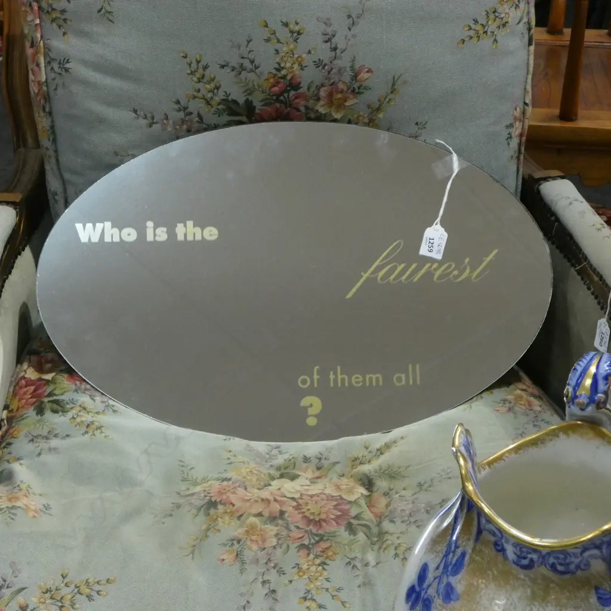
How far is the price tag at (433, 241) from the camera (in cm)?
190.0
